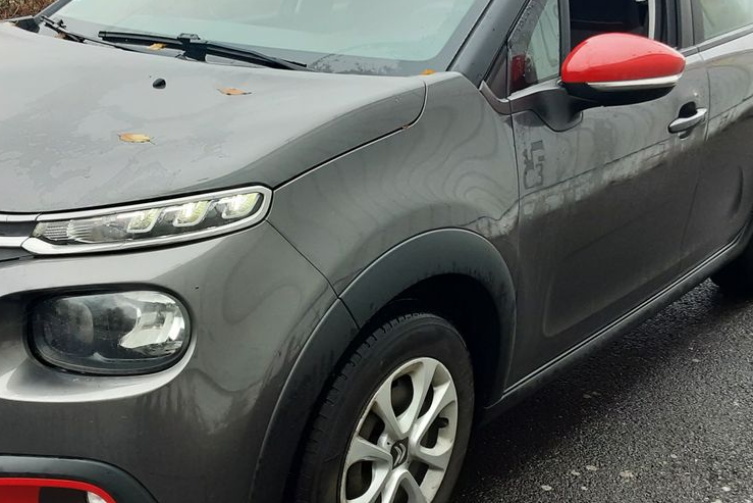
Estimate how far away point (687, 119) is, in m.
2.58
